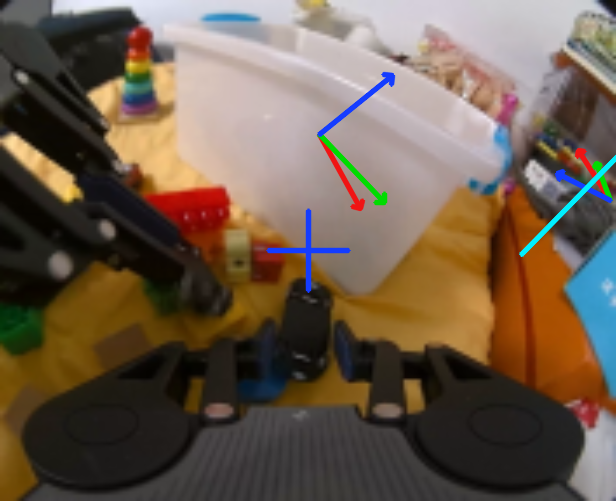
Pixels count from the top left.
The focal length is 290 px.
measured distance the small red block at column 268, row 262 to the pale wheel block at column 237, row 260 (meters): 0.020
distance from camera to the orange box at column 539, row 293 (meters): 0.181
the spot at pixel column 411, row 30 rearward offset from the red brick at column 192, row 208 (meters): 0.296
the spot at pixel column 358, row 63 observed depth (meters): 0.238
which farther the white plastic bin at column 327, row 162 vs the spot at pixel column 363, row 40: spot at pixel column 363, row 40
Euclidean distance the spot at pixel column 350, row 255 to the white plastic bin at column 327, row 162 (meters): 0.060
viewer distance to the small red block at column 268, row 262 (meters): 0.180
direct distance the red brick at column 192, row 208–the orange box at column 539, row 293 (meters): 0.271
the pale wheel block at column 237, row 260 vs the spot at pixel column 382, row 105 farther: pale wheel block at column 237, row 260
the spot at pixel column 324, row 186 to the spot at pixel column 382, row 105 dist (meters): 0.067
